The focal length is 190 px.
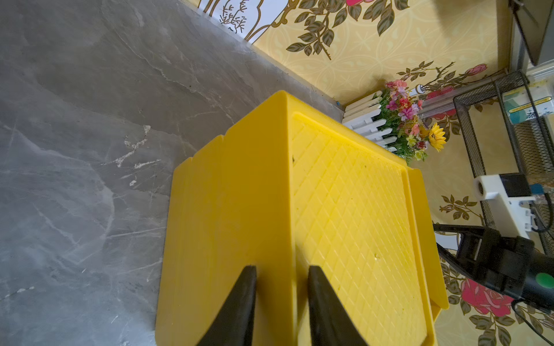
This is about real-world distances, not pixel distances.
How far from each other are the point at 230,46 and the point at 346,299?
405 millimetres

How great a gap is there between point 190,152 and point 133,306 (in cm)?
18.0

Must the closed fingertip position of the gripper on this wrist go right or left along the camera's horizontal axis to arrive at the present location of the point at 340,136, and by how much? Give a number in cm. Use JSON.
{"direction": "right", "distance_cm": 4.1}

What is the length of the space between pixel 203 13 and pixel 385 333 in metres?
0.476

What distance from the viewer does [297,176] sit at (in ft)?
0.314

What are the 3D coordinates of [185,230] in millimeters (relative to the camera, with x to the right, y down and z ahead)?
(-87, 55, 182)

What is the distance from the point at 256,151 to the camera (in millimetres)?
103

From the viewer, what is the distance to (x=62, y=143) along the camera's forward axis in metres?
0.198

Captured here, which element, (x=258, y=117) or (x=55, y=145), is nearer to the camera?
(x=258, y=117)

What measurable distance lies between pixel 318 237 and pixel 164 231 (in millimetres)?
222

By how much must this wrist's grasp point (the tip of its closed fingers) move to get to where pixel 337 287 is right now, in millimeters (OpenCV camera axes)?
(31, 8, 6)

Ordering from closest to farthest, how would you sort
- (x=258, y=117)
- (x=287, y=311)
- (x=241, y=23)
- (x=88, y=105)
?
(x=287, y=311), (x=258, y=117), (x=88, y=105), (x=241, y=23)

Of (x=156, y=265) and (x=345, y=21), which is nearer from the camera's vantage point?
(x=156, y=265)

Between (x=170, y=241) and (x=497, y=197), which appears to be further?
(x=497, y=197)

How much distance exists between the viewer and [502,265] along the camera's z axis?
0.726 feet

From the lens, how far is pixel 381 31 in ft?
1.326

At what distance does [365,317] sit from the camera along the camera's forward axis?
0.114 meters

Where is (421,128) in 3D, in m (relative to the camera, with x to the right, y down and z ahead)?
(0.382, -0.100, 0.516)

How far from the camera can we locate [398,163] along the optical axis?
19.2cm

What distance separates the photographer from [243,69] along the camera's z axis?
0.376 m

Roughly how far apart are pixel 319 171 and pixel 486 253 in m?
0.279

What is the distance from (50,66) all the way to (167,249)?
0.723ft

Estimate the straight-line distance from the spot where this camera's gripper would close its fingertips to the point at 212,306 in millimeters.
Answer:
55

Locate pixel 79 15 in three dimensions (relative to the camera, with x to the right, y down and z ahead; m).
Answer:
(-0.234, -0.168, 0.226)

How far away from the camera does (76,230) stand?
7.64 inches

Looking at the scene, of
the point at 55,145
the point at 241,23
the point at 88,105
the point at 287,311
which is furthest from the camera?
the point at 241,23

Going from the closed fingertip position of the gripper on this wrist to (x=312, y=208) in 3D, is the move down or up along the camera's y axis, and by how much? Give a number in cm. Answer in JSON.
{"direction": "up", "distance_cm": 3.1}
